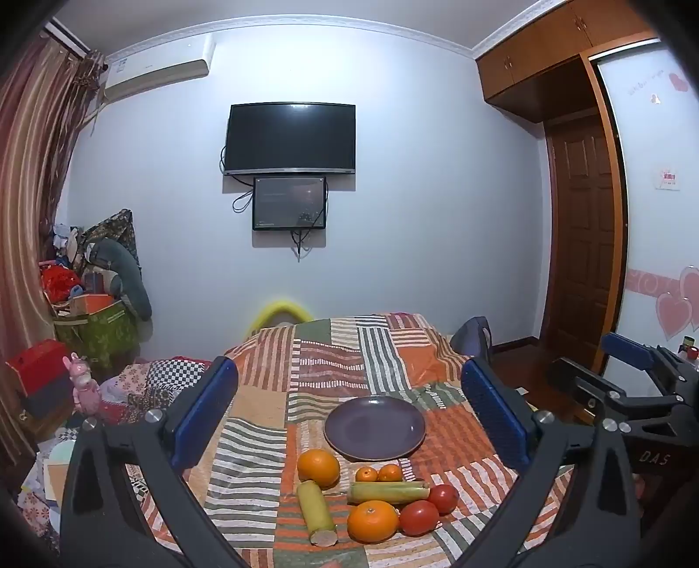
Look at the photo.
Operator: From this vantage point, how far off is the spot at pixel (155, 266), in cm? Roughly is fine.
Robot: 131 centimetres
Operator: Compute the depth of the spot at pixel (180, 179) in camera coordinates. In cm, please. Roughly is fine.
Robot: 126 centimetres
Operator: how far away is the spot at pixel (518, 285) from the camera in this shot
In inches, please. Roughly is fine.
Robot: 75 inches
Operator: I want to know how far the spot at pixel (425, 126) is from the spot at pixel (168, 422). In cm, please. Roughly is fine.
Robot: 188 centimetres
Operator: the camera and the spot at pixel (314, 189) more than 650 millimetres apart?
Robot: Yes
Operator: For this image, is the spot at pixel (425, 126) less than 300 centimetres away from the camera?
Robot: Yes
